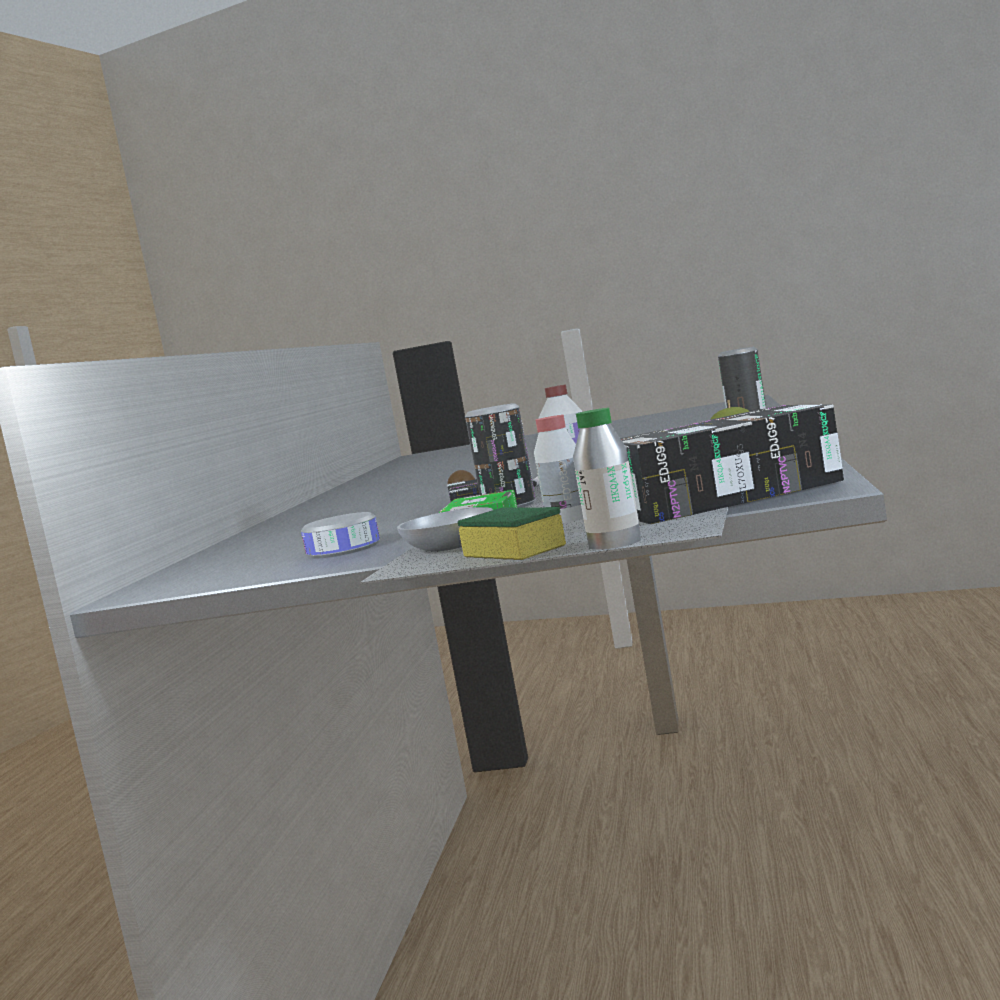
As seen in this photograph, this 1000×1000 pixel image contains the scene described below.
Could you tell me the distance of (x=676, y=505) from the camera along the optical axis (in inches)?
41.35

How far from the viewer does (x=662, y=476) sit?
1.044m

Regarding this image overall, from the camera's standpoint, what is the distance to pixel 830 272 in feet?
11.703

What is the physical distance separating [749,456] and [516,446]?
32.8cm

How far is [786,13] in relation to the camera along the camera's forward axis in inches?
136.71

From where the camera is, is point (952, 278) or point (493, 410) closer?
point (493, 410)

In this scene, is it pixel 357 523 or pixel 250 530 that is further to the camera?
pixel 250 530

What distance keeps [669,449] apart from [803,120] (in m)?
2.843

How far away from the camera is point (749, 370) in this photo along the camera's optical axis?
4.818 ft

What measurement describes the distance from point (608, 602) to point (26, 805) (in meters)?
1.843

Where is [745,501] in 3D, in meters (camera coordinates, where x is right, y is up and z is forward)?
(0.237, -0.001, 1.068)

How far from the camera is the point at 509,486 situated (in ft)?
4.282

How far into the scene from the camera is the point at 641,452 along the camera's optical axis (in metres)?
1.037

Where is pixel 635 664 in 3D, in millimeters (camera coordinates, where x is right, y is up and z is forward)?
(420, -510, 3425)

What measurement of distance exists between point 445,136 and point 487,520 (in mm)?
3275

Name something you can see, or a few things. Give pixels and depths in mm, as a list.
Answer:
- box (733, 460): 1062 mm
- can (500, 452): 1300 mm

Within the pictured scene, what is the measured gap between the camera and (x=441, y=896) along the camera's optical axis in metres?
2.156

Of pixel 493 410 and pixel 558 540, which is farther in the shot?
pixel 493 410
